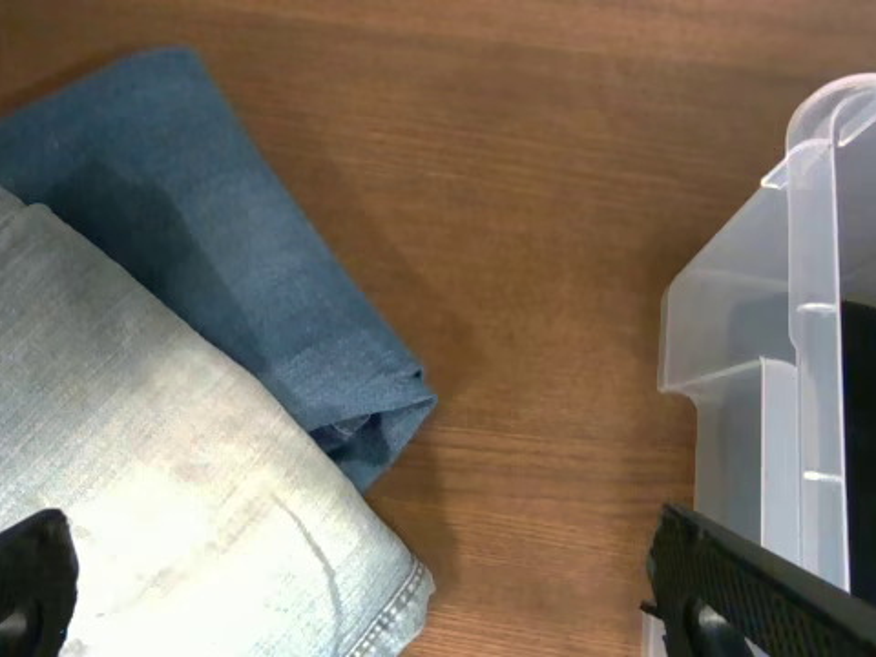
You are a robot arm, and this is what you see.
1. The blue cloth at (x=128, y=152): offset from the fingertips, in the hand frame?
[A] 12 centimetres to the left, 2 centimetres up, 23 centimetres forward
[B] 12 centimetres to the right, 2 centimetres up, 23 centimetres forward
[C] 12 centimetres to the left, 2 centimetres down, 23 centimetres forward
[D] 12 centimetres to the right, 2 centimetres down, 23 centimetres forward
[A] 12 centimetres to the left, 2 centimetres up, 23 centimetres forward
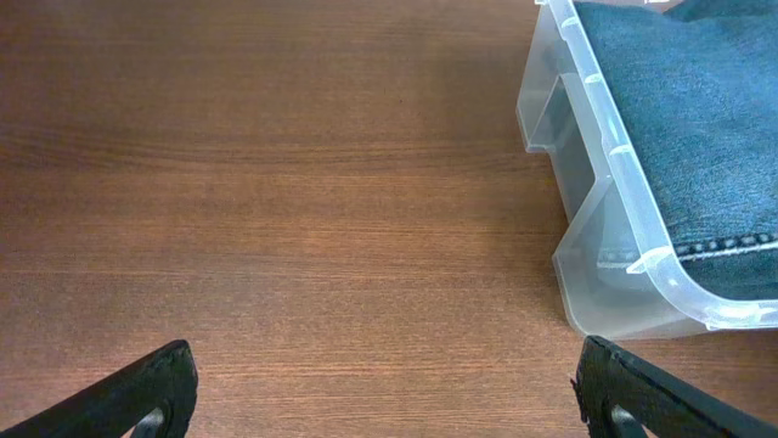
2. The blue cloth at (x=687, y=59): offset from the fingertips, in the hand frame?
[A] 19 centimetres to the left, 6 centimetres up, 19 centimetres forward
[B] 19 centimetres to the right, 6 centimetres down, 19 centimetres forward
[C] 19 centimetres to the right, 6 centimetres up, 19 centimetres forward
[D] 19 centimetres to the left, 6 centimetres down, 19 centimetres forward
[C] 19 centimetres to the right, 6 centimetres up, 19 centimetres forward
